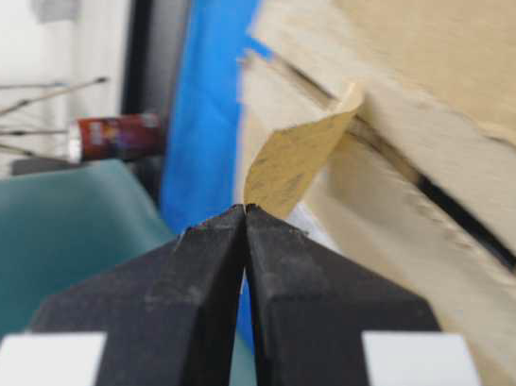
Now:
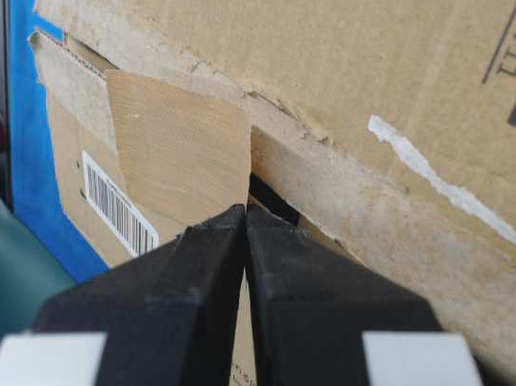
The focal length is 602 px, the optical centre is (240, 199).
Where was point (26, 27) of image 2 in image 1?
[207, 44]
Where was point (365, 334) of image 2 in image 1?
on the gripper
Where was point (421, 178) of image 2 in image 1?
out of view
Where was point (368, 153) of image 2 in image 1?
out of view
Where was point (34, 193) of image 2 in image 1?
[184, 198]
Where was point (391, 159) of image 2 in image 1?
out of view
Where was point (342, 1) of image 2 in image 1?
out of view
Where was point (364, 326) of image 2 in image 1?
on the gripper
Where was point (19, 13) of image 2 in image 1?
[198, 28]
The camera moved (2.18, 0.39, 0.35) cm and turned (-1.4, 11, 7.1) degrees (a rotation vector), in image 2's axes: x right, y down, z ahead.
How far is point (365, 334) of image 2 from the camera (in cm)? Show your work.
In image 1: it moves with the camera, so can't triangulate
Estimated depth ≈ 7.0 cm
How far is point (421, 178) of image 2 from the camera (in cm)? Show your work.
In image 1: out of view, so can't triangulate
Estimated depth ≈ 13.4 cm
